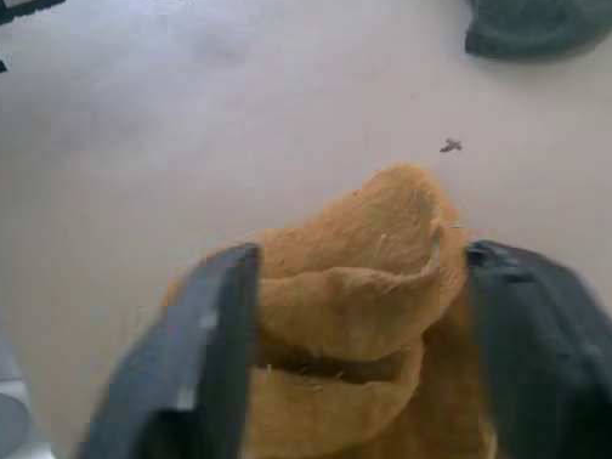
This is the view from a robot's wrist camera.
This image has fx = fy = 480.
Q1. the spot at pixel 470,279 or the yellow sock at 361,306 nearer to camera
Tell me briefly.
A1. The spot at pixel 470,279.

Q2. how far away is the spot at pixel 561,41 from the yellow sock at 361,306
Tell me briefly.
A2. About 16.0 centimetres apart.

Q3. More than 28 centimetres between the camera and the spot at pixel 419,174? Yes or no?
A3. No.

